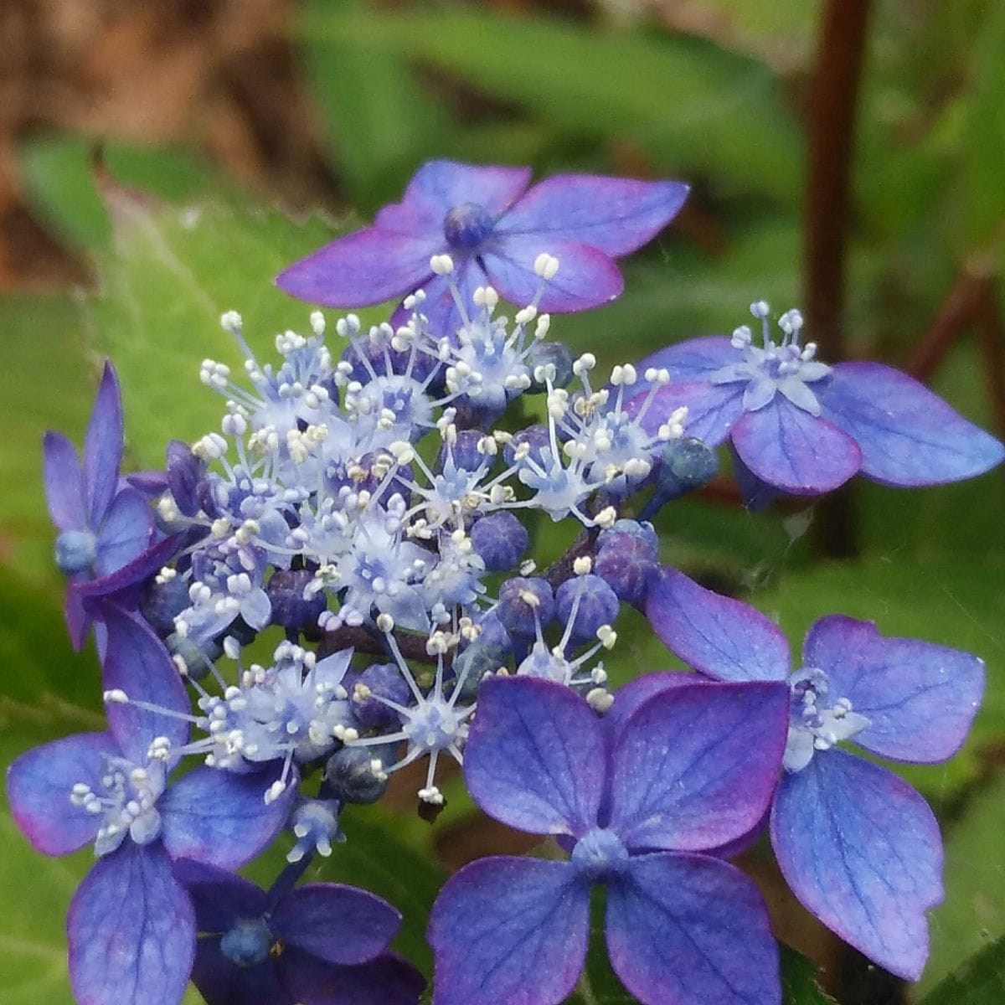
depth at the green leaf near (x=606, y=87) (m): 0.225
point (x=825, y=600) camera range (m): 0.139
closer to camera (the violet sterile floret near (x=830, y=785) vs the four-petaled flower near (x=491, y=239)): violet sterile floret
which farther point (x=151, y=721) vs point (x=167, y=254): point (x=167, y=254)
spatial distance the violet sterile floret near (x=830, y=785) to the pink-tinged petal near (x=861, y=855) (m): 0.004
